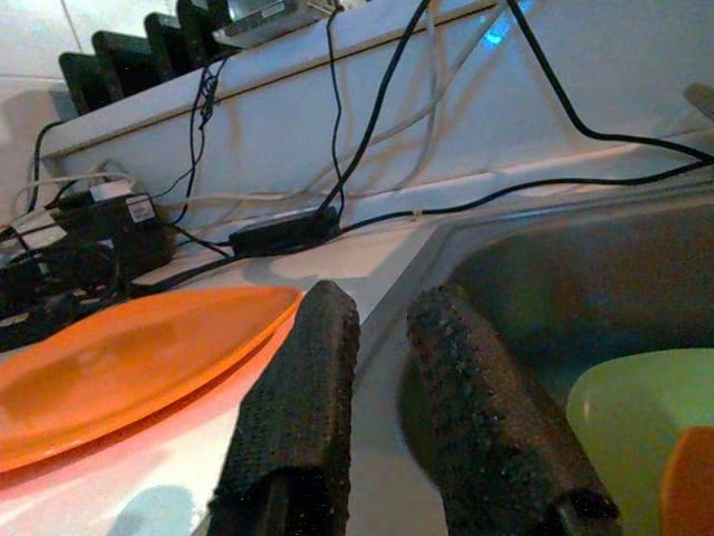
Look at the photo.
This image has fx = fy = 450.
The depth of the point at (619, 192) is 16.0in.
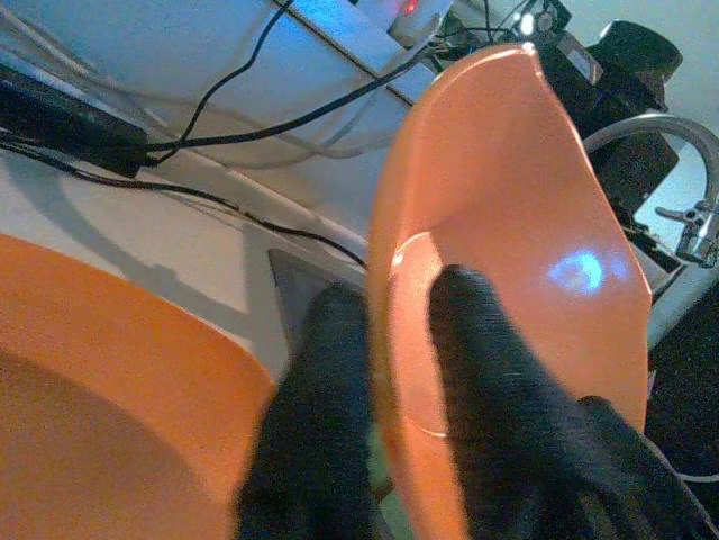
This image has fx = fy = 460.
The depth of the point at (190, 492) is 7.2in.
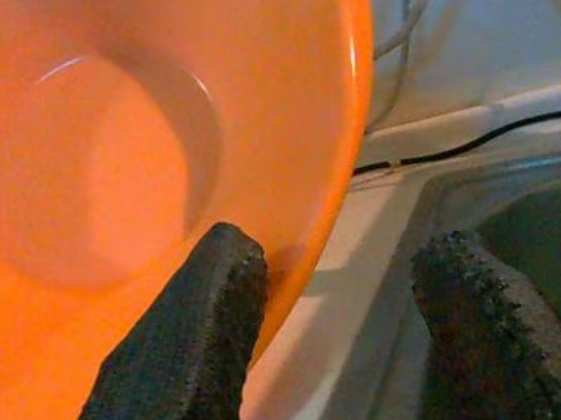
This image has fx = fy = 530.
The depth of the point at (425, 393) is 8.1in.
